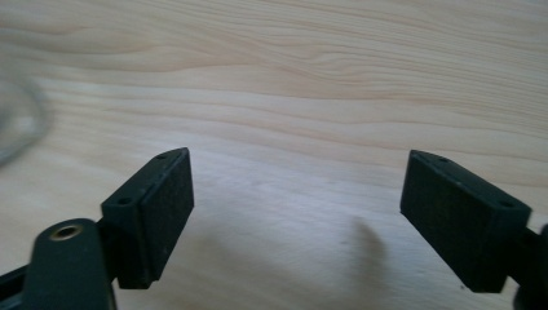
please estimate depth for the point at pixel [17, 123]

I'd estimate 14.2 cm.

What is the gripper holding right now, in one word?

Nothing

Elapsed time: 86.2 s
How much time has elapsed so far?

The elapsed time is 86.2 seconds.

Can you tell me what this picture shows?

Two black gripper fingers are seen over a pale wood-grain surface, with a blurry, pale rounded object at the left edge.

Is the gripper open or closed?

It is open.

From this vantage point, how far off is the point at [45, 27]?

18.3 cm.

